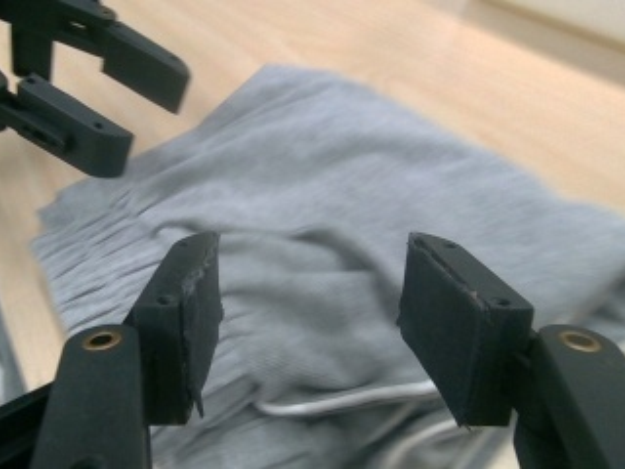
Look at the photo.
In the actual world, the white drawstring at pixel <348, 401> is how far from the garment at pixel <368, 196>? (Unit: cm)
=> 8.0 centimeters
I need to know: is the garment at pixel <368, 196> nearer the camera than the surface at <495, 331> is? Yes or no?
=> no
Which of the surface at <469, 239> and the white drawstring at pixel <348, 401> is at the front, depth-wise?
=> the white drawstring at pixel <348, 401>
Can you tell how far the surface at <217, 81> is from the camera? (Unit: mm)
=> 296 millimeters
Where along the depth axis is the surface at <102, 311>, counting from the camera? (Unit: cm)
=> 18.5 centimeters
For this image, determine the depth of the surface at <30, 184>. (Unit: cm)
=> 24.4 centimeters
